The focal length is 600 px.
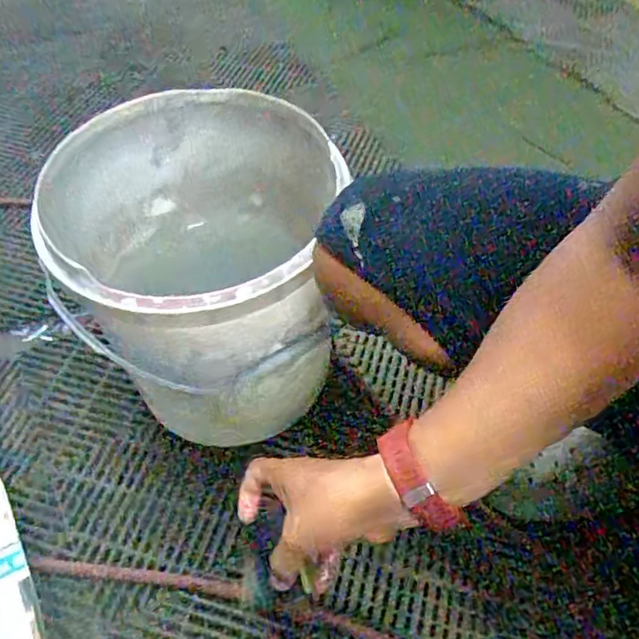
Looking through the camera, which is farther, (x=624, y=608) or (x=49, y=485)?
(x=49, y=485)

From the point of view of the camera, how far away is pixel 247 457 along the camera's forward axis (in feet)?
2.461

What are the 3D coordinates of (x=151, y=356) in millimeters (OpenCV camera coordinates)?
(-154, 34, 552)

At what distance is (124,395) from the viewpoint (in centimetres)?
79.4

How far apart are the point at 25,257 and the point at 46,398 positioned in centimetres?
28.3

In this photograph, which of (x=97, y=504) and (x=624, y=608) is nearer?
(x=624, y=608)

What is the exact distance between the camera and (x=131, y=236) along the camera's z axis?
772 mm

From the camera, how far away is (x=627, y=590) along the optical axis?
600 millimetres

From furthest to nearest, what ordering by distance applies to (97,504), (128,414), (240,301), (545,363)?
(128,414) → (97,504) → (240,301) → (545,363)

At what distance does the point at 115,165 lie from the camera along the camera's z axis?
685 mm

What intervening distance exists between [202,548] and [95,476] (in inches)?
6.46

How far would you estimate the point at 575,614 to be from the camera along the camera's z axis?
61.1 centimetres

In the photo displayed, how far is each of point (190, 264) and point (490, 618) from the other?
0.570 m

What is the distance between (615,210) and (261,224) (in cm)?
53.9

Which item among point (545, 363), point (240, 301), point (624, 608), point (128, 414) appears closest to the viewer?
point (545, 363)

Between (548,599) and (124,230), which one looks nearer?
(548,599)

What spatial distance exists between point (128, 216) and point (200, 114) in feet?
0.540

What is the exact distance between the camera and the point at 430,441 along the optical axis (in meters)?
0.415

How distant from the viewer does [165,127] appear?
67.2 cm

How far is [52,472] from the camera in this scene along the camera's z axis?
0.724 metres

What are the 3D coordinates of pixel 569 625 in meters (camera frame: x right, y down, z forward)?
(0.252, 0.309, 0.610)

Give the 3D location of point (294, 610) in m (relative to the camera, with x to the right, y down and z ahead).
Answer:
(-0.026, 0.305, 0.633)

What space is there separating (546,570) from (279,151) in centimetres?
56.4
